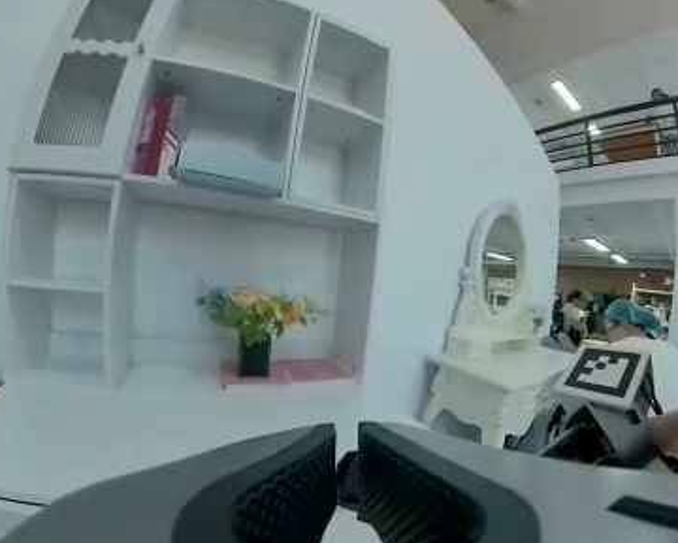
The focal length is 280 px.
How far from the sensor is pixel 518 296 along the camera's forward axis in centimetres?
159.7

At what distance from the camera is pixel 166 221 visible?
79.4 cm

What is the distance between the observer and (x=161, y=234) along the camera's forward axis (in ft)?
2.587

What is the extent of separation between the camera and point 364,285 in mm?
901

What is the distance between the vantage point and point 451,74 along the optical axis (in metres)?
1.323

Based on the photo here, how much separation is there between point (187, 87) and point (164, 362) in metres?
0.819

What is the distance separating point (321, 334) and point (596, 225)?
6251 mm

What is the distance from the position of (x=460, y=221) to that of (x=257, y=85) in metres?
1.111

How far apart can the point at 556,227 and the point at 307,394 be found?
91.71 inches

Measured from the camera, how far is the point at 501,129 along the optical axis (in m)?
1.556

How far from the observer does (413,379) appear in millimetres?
1279

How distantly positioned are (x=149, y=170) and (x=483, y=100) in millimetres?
1743

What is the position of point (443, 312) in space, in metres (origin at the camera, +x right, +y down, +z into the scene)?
(0.520, 0.199, 1.353)

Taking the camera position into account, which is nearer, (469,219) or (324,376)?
(324,376)

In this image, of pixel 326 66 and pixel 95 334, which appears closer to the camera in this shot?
pixel 95 334

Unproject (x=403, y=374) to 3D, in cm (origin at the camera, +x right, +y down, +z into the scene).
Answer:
(30.1, 47.4, 124.4)

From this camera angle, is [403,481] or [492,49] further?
[492,49]

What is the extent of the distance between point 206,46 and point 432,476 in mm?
1216

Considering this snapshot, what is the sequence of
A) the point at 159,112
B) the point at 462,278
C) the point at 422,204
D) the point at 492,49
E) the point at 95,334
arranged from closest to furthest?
the point at 159,112
the point at 95,334
the point at 422,204
the point at 462,278
the point at 492,49

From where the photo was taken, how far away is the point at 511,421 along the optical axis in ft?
3.124

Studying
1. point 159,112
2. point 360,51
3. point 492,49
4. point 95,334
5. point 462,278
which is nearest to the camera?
point 159,112

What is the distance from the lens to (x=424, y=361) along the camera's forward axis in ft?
4.290

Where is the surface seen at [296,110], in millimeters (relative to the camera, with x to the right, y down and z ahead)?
(-116, -444, 727)
